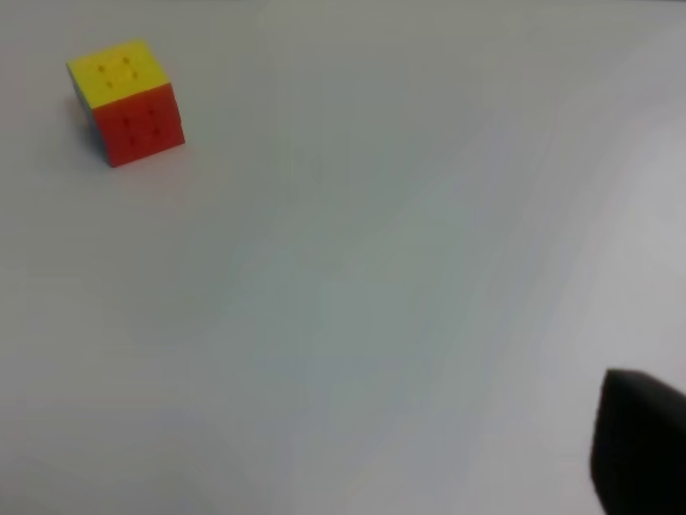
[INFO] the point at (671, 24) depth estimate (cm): 59.7
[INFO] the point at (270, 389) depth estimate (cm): 39.5
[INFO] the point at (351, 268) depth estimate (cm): 44.5
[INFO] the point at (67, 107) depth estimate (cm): 51.8
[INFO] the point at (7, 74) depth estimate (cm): 53.6
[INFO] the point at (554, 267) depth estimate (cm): 45.1
